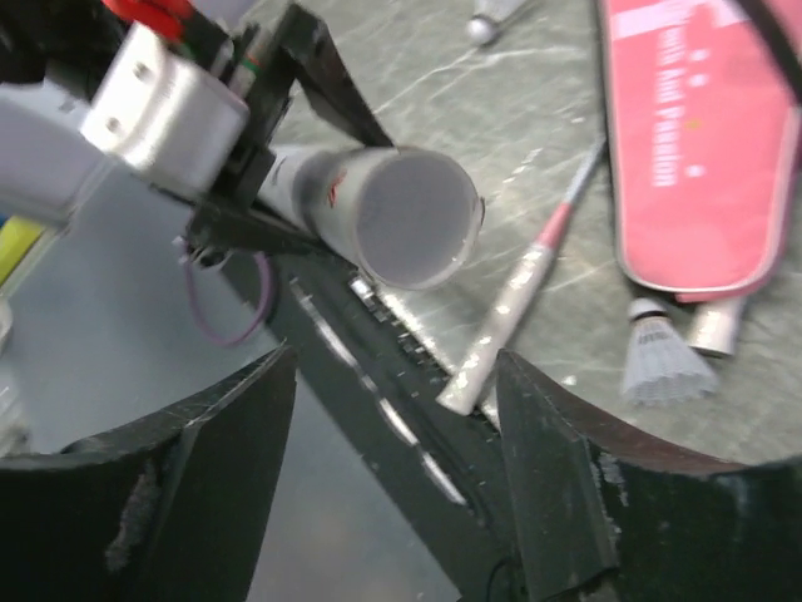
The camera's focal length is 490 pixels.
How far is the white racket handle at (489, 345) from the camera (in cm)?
42.2
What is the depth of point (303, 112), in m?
0.61
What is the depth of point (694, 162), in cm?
37.6
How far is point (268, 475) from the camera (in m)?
0.12
